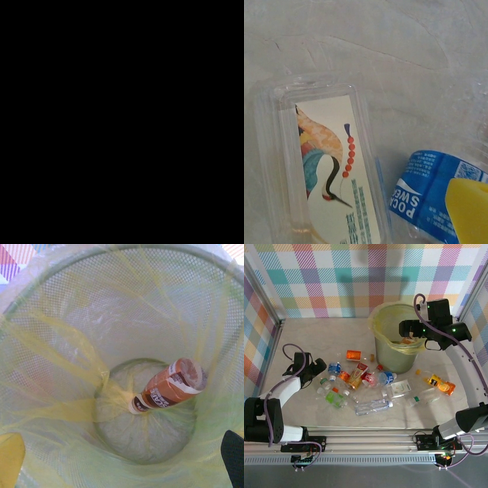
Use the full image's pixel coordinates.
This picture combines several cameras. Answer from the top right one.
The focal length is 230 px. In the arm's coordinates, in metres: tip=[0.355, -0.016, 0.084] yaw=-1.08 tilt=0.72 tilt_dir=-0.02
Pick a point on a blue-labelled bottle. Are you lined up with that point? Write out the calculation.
Blue-labelled bottle: at (430, 191)
Going straight down, the gripper lands at: (330, 189)
Gap right in the picture: about 0.067 m
Gap up in the picture: about -0.009 m
Picture right, in the arm's axes = (cos(yaw), sin(yaw)) = (cos(-1.08), sin(-1.08)) = (0.471, -0.882)
Picture up, in the arm's axes = (-sin(yaw), cos(yaw)) = (0.882, 0.471)
Move = gap right * picture right + gap up * picture up = 0.067 * (0.471, -0.882) + (-0.009) * (0.882, 0.471) = (0.024, -0.063) m
Goal = tip + move = (0.355, -0.016) + (0.024, -0.063) = (0.379, -0.079) m
Distance to move = sqrt(0.024^2 + (-0.063)^2) = 0.067 m
Lined up (within 0.02 m)? 0.067 >= 0.02, so no
